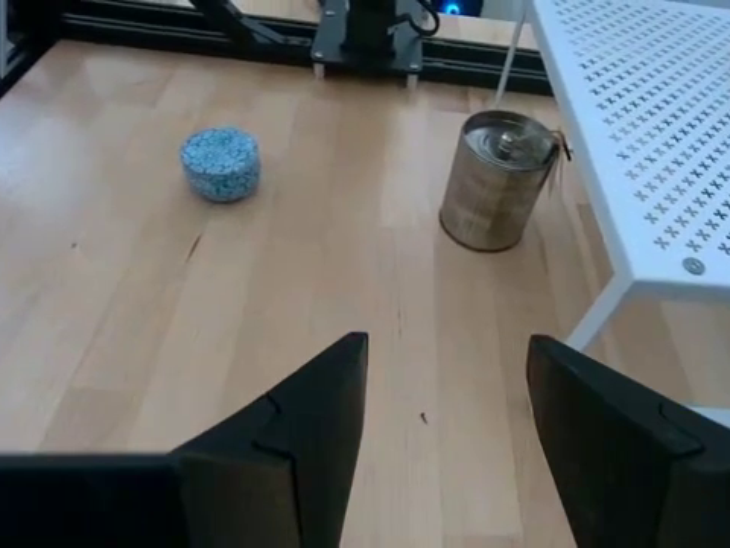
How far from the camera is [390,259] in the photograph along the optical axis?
0.400 metres

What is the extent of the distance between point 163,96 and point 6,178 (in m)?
0.163

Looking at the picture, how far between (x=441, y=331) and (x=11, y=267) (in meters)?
0.316

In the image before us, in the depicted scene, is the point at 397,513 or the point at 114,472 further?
the point at 397,513

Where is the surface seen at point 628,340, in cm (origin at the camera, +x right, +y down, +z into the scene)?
(20.3, 5.1, 36.1)

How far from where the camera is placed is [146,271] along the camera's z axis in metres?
0.381

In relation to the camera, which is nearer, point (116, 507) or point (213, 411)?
point (116, 507)

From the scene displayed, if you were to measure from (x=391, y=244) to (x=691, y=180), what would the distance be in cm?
22.5

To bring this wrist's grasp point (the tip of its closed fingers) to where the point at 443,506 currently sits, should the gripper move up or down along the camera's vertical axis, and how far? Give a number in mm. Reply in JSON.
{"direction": "down", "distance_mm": 117}

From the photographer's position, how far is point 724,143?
0.269 m

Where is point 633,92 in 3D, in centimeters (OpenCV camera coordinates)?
(17.1, -11.5, 29.7)

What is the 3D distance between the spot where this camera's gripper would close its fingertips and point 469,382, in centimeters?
23.8

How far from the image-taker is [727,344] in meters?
0.363

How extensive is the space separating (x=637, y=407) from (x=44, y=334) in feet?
1.225

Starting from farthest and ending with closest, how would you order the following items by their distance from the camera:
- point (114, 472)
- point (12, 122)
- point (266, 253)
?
point (12, 122)
point (266, 253)
point (114, 472)

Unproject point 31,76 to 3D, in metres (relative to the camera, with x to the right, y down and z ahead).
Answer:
(-0.340, -0.202, 0.530)

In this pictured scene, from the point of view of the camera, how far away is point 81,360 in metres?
0.333

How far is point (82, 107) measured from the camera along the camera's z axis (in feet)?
1.650

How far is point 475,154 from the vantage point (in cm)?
35.5

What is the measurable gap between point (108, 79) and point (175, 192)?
0.197 metres

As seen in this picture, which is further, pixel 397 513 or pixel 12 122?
pixel 12 122

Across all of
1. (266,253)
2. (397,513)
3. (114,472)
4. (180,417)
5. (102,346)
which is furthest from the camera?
(266,253)

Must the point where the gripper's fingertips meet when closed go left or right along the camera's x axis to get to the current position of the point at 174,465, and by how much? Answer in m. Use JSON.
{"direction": "left", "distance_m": 0.033}

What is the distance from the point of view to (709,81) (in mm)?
312

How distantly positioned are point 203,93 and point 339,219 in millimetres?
231

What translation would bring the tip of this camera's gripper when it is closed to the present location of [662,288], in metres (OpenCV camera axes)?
(0.109, -0.012, 0.094)

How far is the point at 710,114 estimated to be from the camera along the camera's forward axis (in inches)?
11.29
